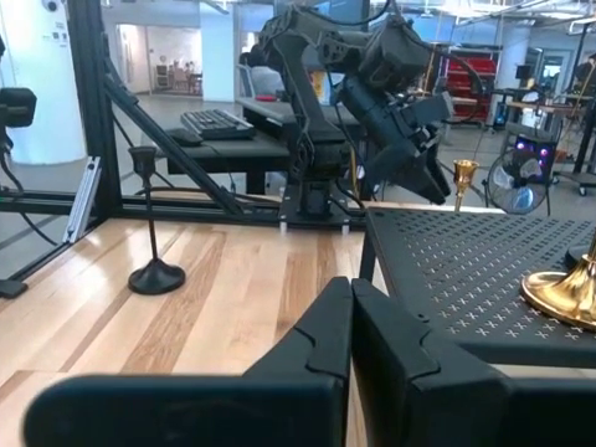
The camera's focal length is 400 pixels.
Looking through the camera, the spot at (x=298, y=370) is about 5.9 cm away.
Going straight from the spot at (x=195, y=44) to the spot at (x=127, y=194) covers 339.3 cm.
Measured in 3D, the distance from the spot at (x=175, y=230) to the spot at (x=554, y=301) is 55.0 cm.
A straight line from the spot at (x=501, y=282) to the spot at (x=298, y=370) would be 23.7 cm long.
